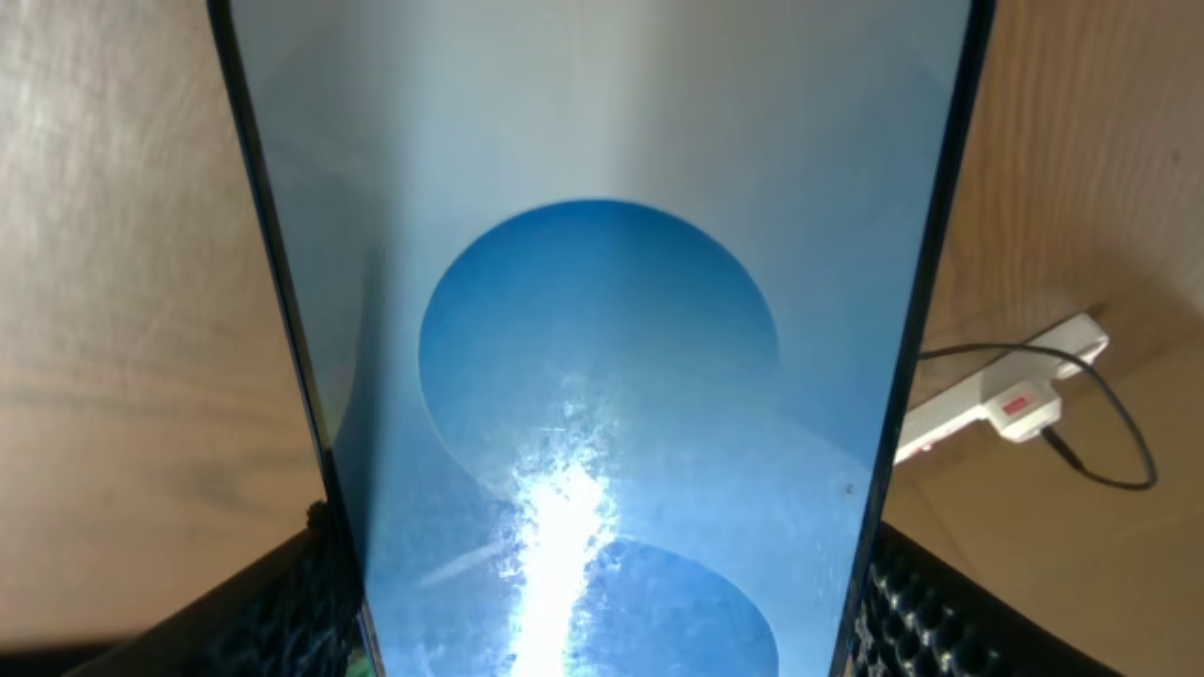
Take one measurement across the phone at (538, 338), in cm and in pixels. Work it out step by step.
True span ~ 7.7 cm
Endpoints: (290, 338), (918, 338)
Span in pixels = 918 - 290 = 628 px
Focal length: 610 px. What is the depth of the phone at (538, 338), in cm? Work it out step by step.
Distance = focal length * true span / span in pixels = 610 * 7.7 / 628 = 7.5 cm
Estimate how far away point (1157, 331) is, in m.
0.66
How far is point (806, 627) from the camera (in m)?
0.09
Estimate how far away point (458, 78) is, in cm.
6.4
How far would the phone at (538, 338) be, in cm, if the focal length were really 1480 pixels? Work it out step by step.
Distance = focal length * true span / span in pixels = 1480 * 7.7 / 628 = 18.1 cm
